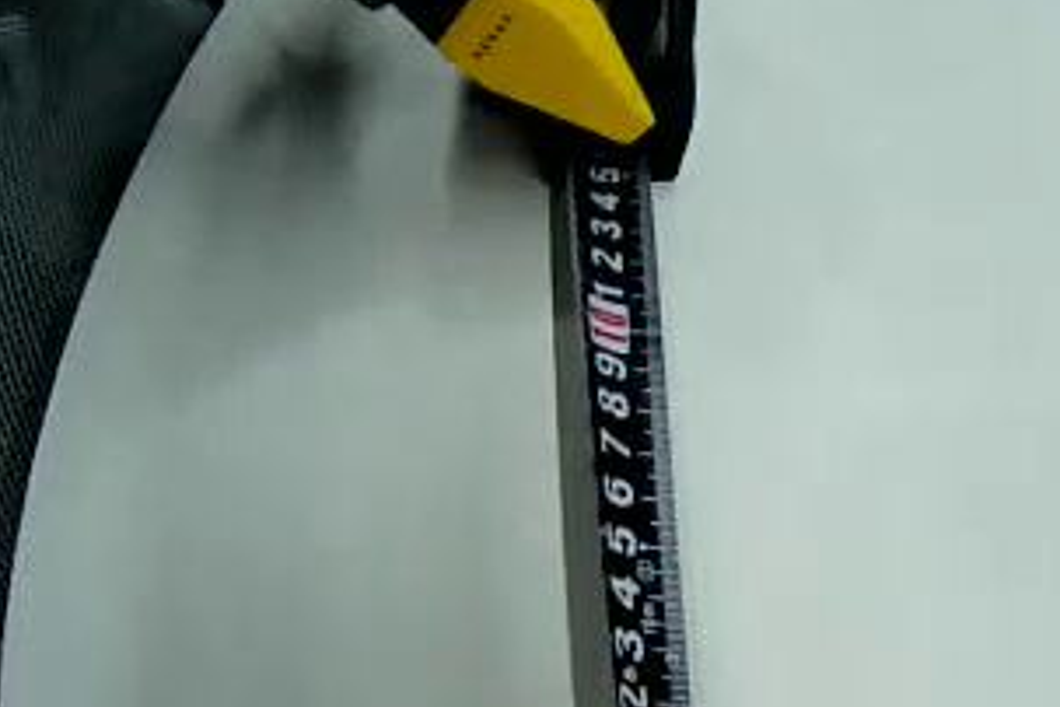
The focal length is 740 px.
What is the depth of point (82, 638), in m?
0.14
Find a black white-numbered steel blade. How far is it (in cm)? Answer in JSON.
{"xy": [620, 533], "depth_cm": 14.5}
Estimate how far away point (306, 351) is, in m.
0.17
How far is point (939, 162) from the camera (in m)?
0.20
